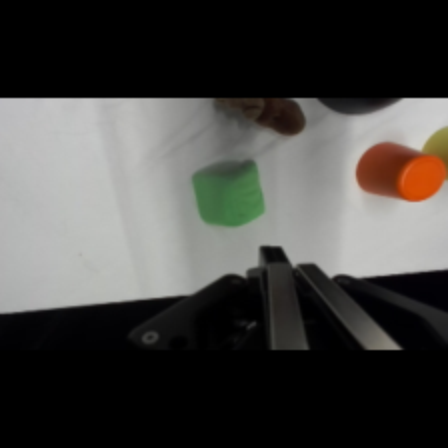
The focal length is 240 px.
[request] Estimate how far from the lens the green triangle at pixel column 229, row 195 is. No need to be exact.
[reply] The range from the camera to the green triangle at pixel column 229, row 195 is 32 centimeters.
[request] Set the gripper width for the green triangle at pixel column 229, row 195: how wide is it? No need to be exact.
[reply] The green triangle at pixel column 229, row 195 has a width of 10 centimeters.
